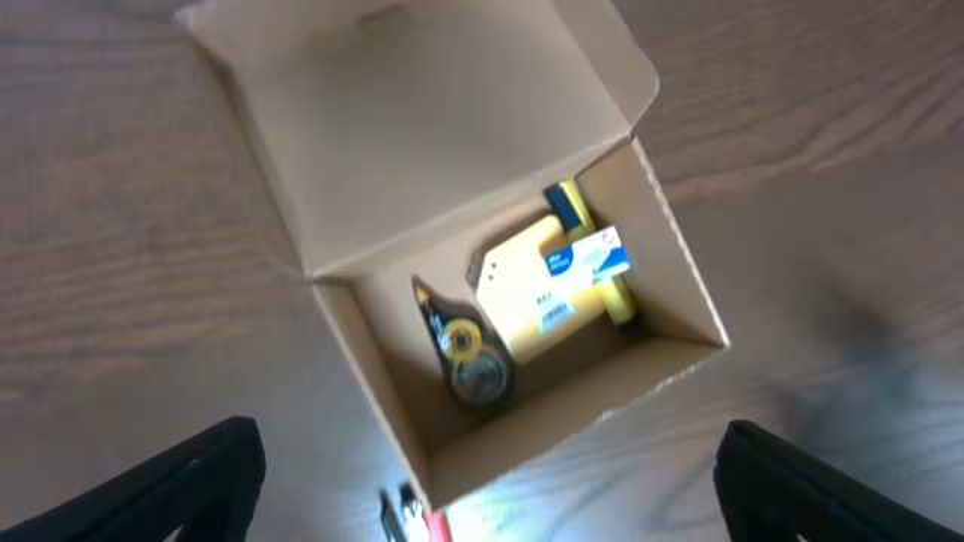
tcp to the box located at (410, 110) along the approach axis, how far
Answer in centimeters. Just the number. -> 20.6
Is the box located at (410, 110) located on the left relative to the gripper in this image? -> yes
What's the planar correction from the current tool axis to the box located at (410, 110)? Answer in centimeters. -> 4.1 left; 3.4 up
